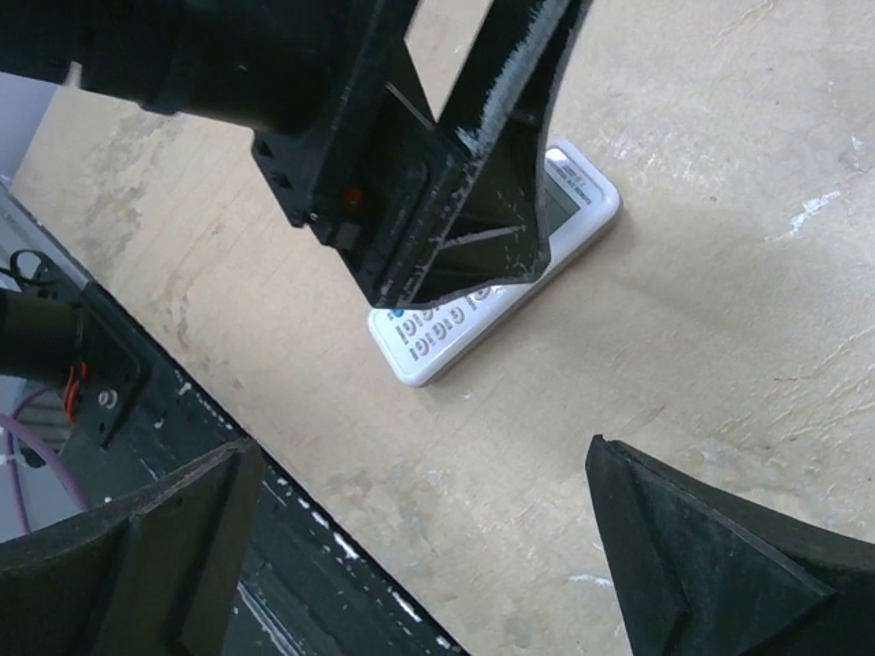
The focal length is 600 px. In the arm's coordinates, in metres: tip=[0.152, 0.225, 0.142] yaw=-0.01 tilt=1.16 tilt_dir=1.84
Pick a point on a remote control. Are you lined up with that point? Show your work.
Remote control: pixel (427, 338)
Spot straight below the gripper: (585, 463)
Offset right in the picture ≈ -0.065 m
Offset up in the picture ≈ 0.059 m
Picture right, in the arm's axes = (cos(yaw), sin(yaw)) = (cos(-0.01), sin(-0.01)) = (1.000, -0.010)
Picture up, in the arm's axes = (-sin(yaw), cos(yaw)) = (0.010, 1.000)
Move = offset right × picture right + offset up × picture up = -0.065 × (1.000, -0.010) + 0.059 × (0.010, 1.000) = (-0.064, 0.060) m
Goal = tip + move = (0.152, 0.225) + (-0.064, 0.060) = (0.088, 0.285) m
Distance to move = √((-0.064)² + 0.060²) = 0.088 m
Lined up (within 0.02 m)? 0.088 ≥ 0.02, so no
